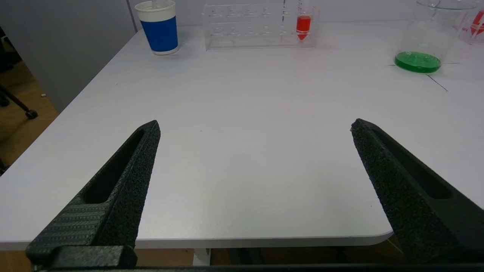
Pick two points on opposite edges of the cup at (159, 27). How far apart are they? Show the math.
Real span ~ 6.5 cm
Edge pixels: (144, 28), (176, 26)
Span in pixels = sqrt((176 - 144)**2 + (28 - 26)**2) = 32 px
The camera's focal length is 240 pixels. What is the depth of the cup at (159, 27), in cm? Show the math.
Depth = focal length * real span / span in pixels = 240 * 6.5 / 32 = 48.8 cm
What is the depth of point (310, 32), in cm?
51.9
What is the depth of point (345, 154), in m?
0.291
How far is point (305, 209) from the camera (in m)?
0.239
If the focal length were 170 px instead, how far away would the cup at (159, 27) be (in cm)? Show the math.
Depth = focal length * real span / span in pixels = 170 * 6.5 / 32 = 34.5 cm
